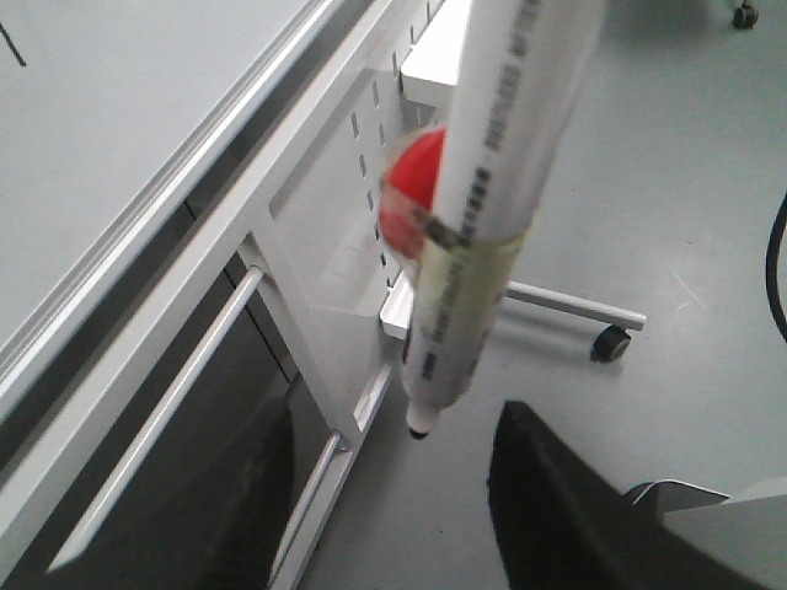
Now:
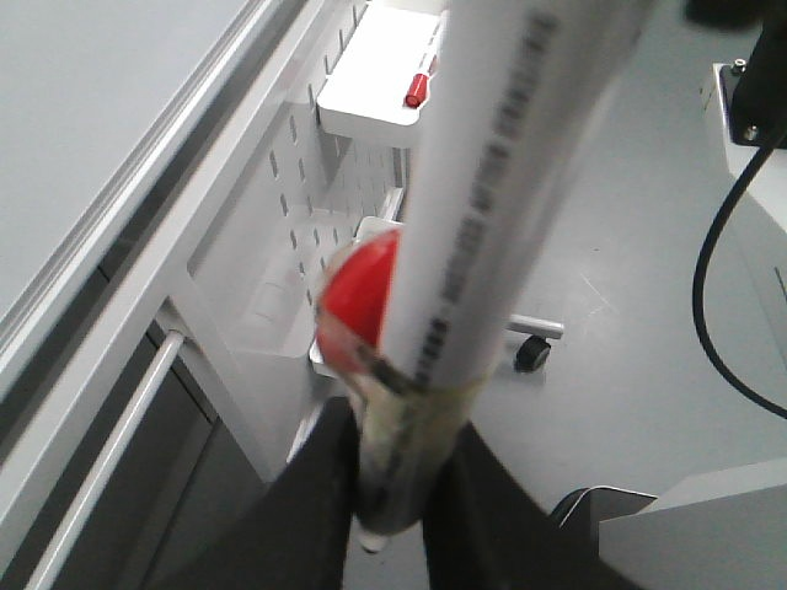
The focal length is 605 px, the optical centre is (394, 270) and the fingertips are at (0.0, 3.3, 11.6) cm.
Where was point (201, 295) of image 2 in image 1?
[281, 238]
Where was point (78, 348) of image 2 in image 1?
[168, 269]
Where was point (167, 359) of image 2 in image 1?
[248, 291]
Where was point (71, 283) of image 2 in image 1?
[168, 203]
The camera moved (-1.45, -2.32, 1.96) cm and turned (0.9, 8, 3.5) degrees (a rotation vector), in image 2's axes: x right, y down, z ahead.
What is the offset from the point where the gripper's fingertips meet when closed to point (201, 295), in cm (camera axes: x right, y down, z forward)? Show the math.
Match in image 1: (281, 238)
Lens distortion: small
With the camera's turn undone = (281, 238) rotated by (-0.9, -8, -3.5) degrees = (189, 256)
Parallax in y = 256 - 295 = -39 px
Pixels from centre = 256 - 270 = -14 px
Depth = (focal length * move down - pixels from centre * move ahead) / parallax = (605 * (-2.32) - (-14) * 1.96) / (-39) = (-1403.6 - (-27.44)) / (-39) = -1376.16 / (-39) = 35.3 cm
Right of the camera = (x - centre x) * depth / focal length = (201 - 394) * 35.3 / 605 = -11.3 cm
Down from the camera = (y - centre y) * depth / focal length = (295 - 270) * 35.3 / 605 = 1.5 cm
Offset = (right, down, depth) - fingertips = (-11.3, 1.5, 35.3) - (0.0, 3.3, 11.6) = (-11.3, -1.8, 23.7) cm
Would the fingertips close on that exact spot? no
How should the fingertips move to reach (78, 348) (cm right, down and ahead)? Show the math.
Match in image 1: (168, 269)
Lens distortion: small
With the camera's turn undone = (168, 269) rotated by (-0.9, -8, -3.5) degrees = (66, 296)
Parallax in y = 296 - 348 = -52 px
Pixels from centre = 296 - 270 = 26 px
Depth = (focal length * move down - pixels from centre * move ahead) / parallax = (605 * (-2.32) - 26 * 1.96) / (-52) = (-1403.6 - 50.96) / (-52) = -1454.56 / (-52) = 28.0 cm
Right of the camera: about -14.5 cm
Down from the camera: about 3.6 cm
Offset = (right, down, depth) - fingertips = (-14.5, 3.6, 28.0) - (0.0, 3.3, 11.6) = (-14.5, 0.3, 16.4) cm
Would the fingertips close on that exact spot? no
